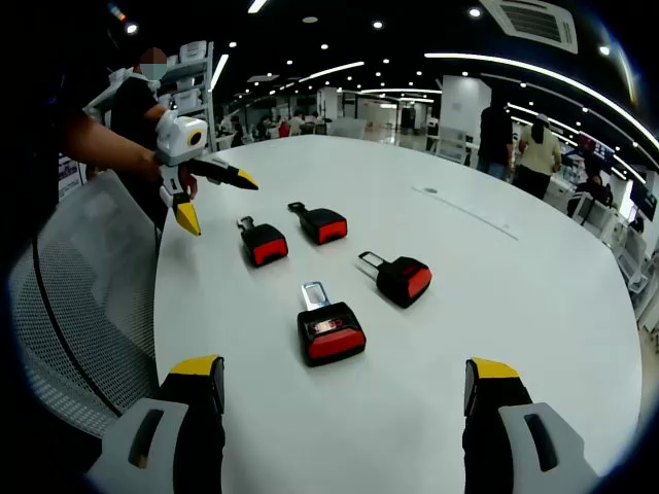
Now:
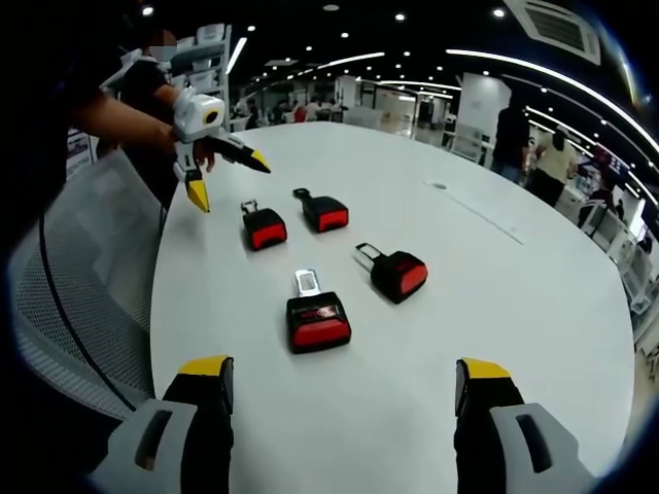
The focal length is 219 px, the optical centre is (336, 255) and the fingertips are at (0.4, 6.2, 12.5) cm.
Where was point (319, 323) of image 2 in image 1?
[333, 334]
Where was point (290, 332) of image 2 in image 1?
[305, 346]
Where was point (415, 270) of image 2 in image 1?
[420, 273]
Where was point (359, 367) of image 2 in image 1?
[374, 375]
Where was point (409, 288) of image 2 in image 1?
[415, 292]
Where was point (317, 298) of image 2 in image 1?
[328, 310]
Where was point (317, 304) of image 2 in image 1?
[329, 315]
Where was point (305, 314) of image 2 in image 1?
[318, 326]
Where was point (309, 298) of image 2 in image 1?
[320, 310]
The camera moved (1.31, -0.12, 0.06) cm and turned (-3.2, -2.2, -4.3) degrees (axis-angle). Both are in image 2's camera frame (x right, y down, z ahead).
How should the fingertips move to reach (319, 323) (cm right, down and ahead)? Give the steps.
Same point in image 1: (333, 334)
Lens distortion: small
Without the rotation = (333, 334) rotated by (3.2, 2.2, 4.3) degrees = (336, 320)
Shift in x = 336 − 319 = 17 px
Pixels from centre = 336 − 336 = 0 px
Depth = (focal length × move right − pixels from centre × move ahead) ÷ shift = (219 × 1.31 − 0 × 0.06) ÷ 17 = (286.89 − 0) ÷ 17 = 286.89 ÷ 17 = 16.9 cm
Right of the camera ≈ -1.4 cm
Down from the camera ≈ 5.5 cm
Offset = (right, down, depth) − fingertips = (-1.4, 5.5, 16.9) − (0.4, 6.2, 12.5) = (-1.8, -0.7, 4.4) cm
Is that point where the fingertips would close? no
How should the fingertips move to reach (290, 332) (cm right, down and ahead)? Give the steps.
Same point in image 1: (305, 346)
Lens distortion: small
Without the rotation = (305, 346) rotated by (3.2, 2.2, 4.3) degrees = (308, 329)
Shift in x = 308 − 290 = 18 px
Pixels from centre = 308 − 336 = -28 px
Depth = (focal length × move right − pixels from centre × move ahead) ÷ shift = (219 × 1.31 − (-28) × 0.06) ÷ 18 = (286.89 − (-1.68)) ÷ 18 = 288.57 ÷ 18 = 16.0 cm
Right of the camera ≈ -3.6 cm
Down from the camera ≈ 6.1 cm
Offset = (right, down, depth) − fingertips = (-3.6, 6.1, 16.0) − (0.4, 6.2, 12.5) = (-4.0, -0.1, 3.5) cm
Is that point where the fingertips would close? no
